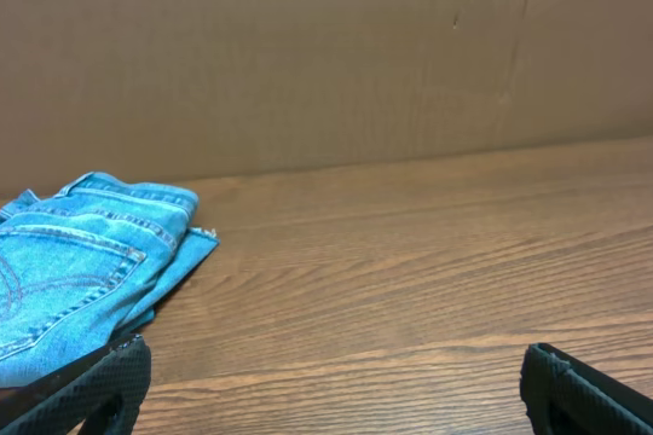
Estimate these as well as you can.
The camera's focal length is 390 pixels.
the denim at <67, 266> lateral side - Left
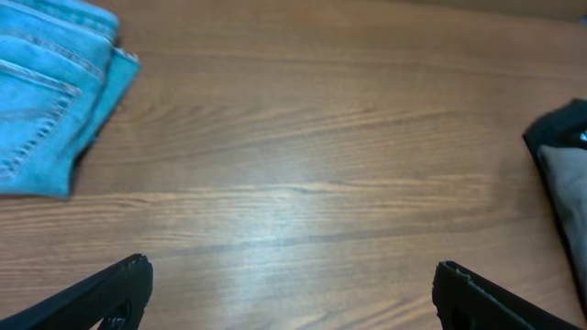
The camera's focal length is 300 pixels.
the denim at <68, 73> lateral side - Left
